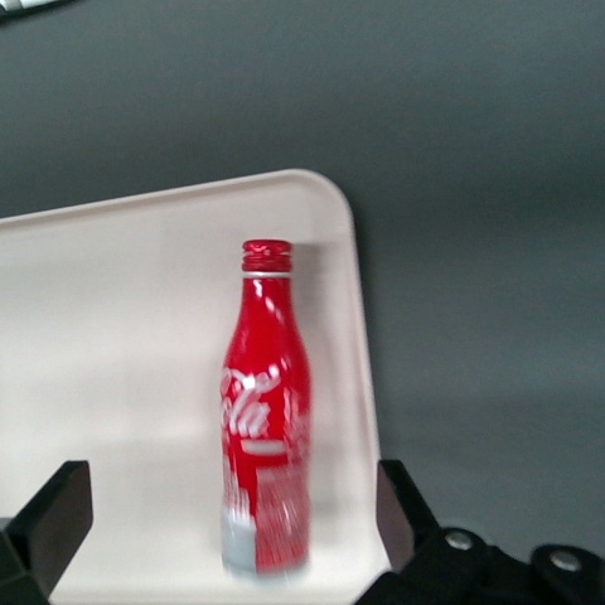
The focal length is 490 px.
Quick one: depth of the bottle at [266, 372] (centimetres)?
Roughly 28.0 centimetres.

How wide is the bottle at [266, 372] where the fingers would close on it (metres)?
It measures about 0.051 metres.

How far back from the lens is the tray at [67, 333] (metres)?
Looks like 0.345 metres.

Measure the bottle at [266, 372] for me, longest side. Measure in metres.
0.195 metres.

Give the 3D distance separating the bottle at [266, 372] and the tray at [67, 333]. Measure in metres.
Straight line: 0.156 metres.

